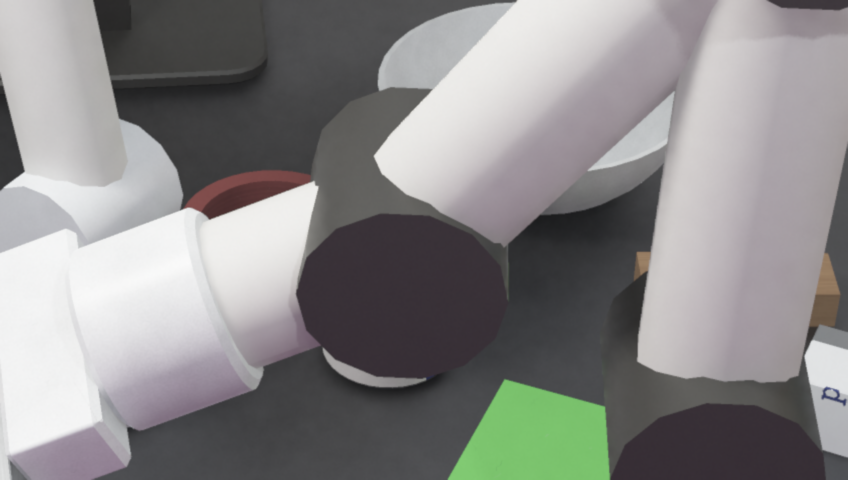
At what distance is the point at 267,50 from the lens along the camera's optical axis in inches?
48.92

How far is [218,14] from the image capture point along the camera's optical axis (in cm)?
127.3

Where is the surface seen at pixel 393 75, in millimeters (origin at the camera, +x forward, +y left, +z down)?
(1145, 17, -93)

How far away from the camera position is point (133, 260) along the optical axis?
2.387 ft

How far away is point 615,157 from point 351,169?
459 millimetres

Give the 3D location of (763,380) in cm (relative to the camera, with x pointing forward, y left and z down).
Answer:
(69.0, -11.6, 4.8)

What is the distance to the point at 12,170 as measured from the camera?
1.147 m

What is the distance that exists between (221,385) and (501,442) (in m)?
0.262

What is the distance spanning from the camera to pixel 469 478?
3.105ft

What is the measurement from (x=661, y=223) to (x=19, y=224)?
0.355m

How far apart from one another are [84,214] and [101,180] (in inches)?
0.76

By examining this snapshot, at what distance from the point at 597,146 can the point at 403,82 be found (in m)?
0.494

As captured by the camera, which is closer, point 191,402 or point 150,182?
point 191,402

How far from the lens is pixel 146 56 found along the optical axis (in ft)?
4.036

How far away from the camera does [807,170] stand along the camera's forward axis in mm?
639

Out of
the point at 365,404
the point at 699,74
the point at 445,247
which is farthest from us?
the point at 365,404

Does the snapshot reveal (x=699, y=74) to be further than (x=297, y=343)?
No

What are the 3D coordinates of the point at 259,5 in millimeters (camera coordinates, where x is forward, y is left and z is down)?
(1283, 104, -148)

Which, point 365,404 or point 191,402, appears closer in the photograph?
point 191,402

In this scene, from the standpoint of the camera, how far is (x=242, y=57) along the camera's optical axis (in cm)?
123.2

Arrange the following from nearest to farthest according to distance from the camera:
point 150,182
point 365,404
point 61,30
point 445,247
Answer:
1. point 445,247
2. point 61,30
3. point 150,182
4. point 365,404

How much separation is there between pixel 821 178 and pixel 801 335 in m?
0.071

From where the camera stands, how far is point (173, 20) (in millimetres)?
1265
